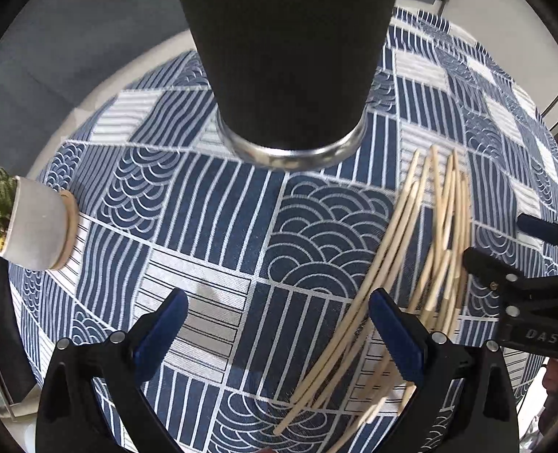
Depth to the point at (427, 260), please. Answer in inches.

4.8 inches

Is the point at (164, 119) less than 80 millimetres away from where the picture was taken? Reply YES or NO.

NO

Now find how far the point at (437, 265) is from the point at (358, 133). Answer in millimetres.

106 millimetres

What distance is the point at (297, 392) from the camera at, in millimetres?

106 millimetres

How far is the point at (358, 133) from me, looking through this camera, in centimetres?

14.3 centimetres

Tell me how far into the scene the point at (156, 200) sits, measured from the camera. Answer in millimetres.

143 millimetres

